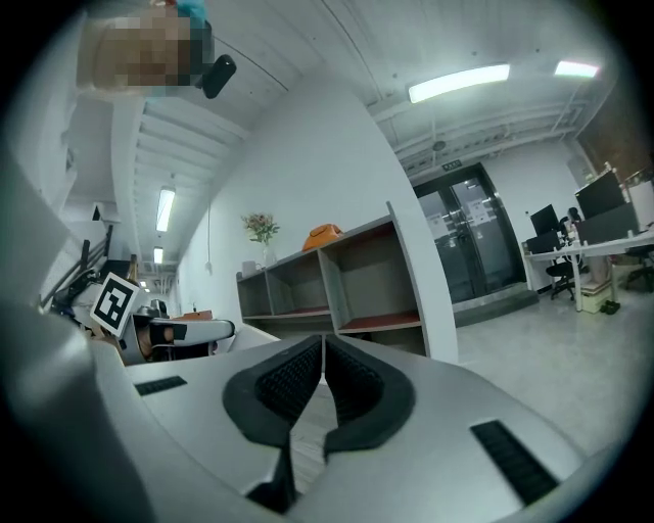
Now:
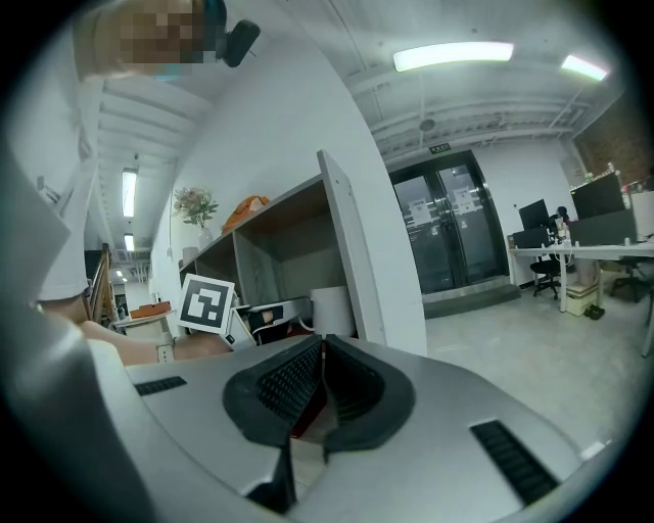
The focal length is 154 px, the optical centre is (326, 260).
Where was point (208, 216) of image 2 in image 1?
[271, 235]
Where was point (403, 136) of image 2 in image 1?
[416, 156]
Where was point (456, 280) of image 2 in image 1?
[476, 290]
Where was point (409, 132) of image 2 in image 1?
[422, 152]
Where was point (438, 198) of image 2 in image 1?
[453, 211]
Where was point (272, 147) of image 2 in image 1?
[331, 185]
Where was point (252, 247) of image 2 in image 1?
[330, 261]
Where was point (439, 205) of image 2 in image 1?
[455, 218]
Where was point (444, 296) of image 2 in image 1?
[465, 306]
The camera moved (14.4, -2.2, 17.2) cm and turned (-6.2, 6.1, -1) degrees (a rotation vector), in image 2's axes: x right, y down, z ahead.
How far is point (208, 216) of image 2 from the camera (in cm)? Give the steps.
In image 1: (271, 235)
Lens distortion: too large to triangulate
Estimated depth ≈ 58.6 cm
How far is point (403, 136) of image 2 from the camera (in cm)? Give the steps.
In image 1: (416, 156)
Lens distortion: too large to triangulate
Estimated depth ≈ 186.0 cm
